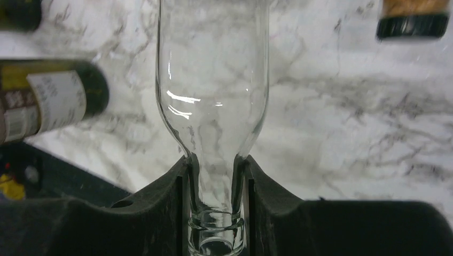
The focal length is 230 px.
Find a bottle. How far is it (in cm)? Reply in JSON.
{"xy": [54, 90], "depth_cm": 21.5}
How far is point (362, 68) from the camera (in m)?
0.182
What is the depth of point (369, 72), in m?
0.181
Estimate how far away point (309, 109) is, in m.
0.205
